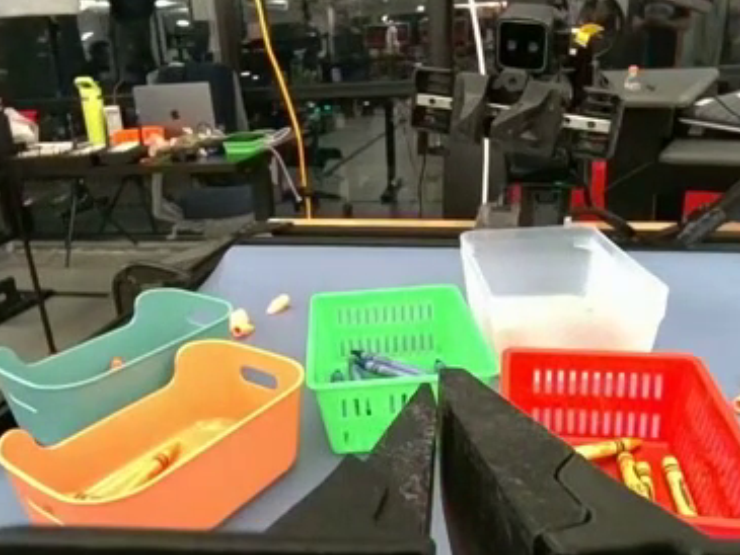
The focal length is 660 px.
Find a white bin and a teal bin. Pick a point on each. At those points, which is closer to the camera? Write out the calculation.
White bin: pixel (530, 310), depth: about 44.9 cm
Teal bin: pixel (39, 393), depth: about 38.3 cm
Compare the depths: 38.3 < 44.9
Closer: teal bin
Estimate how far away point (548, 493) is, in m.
0.066
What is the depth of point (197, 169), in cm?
209.8
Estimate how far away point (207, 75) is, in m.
2.618
